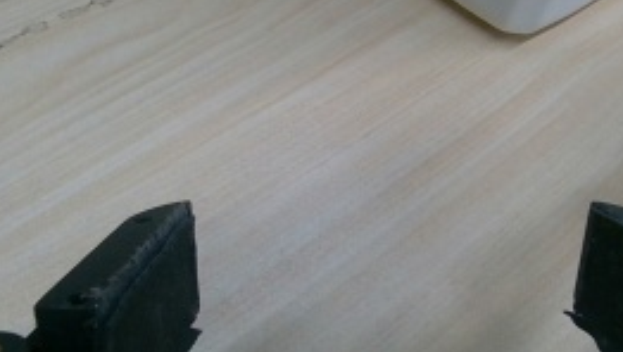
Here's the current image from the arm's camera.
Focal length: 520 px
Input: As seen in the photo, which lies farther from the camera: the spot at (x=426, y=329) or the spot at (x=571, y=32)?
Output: Out of the spot at (x=426, y=329) and the spot at (x=571, y=32), the one further from the camera is the spot at (x=571, y=32).
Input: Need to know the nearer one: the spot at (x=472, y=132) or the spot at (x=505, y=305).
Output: For the spot at (x=472, y=132) versus the spot at (x=505, y=305), closer to the camera is the spot at (x=505, y=305).
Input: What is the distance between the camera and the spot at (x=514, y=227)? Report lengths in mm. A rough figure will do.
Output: In this image, the depth of the spot at (x=514, y=227) is roughly 139 mm.
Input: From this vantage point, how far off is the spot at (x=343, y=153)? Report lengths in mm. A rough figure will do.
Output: The spot at (x=343, y=153) is at a depth of 153 mm.
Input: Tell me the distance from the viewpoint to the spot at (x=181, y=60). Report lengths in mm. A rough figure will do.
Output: Looking through the camera, the spot at (x=181, y=60) is about 173 mm away.
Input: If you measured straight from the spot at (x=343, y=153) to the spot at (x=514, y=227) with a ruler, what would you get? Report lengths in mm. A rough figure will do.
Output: The Euclidean distance from the spot at (x=343, y=153) to the spot at (x=514, y=227) measures 53 mm.
